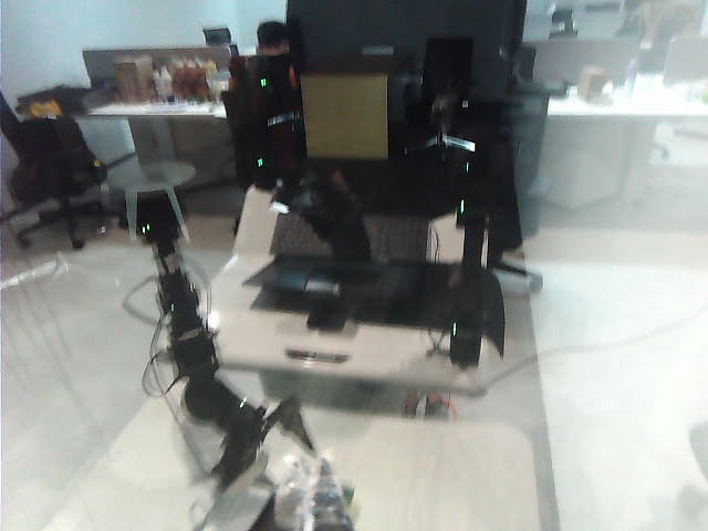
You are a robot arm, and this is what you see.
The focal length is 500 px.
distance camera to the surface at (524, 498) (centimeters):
79
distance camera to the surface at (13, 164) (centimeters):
317
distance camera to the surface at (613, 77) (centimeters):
343
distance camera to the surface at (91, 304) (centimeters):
267
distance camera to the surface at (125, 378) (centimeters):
211
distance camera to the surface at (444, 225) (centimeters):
141
